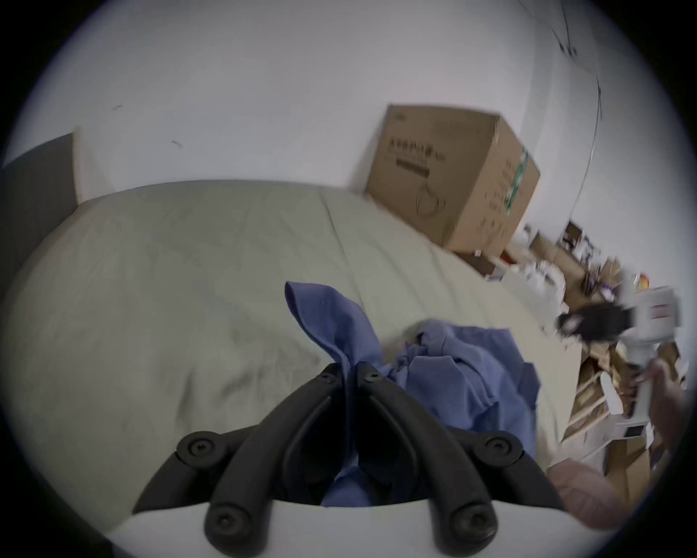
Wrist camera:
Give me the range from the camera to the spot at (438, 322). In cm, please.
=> around 30.2 centimetres
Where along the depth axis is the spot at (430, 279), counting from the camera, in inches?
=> around 17.2 inches
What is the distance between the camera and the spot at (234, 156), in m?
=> around 0.672 metres
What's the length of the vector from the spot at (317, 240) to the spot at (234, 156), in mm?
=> around 632 millimetres
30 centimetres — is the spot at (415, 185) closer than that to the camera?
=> no
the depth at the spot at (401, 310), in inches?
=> around 12.8 inches
